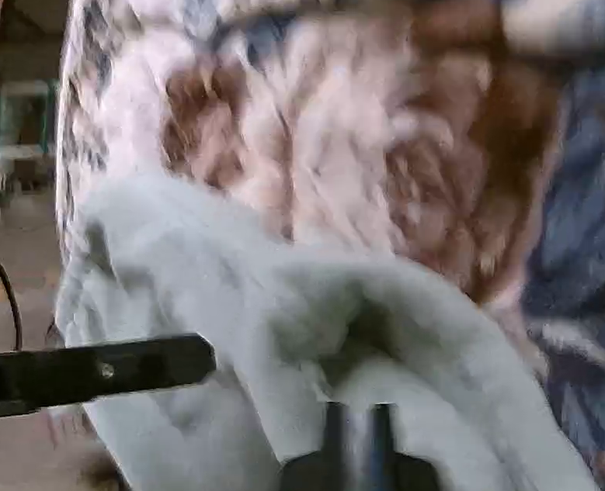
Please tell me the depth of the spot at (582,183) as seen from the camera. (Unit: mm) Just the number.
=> 107
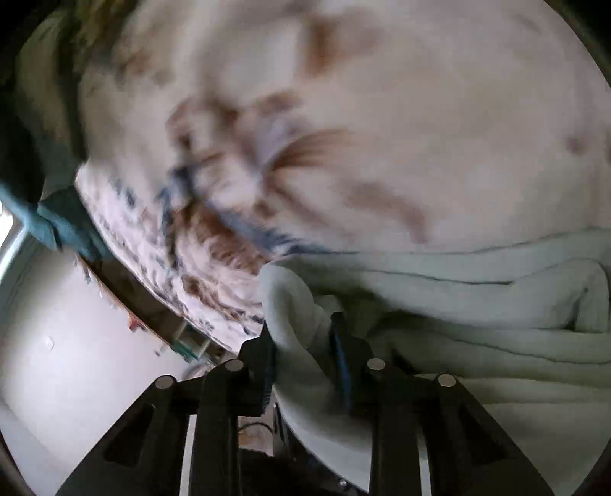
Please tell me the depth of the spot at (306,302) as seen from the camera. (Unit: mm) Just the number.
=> 102
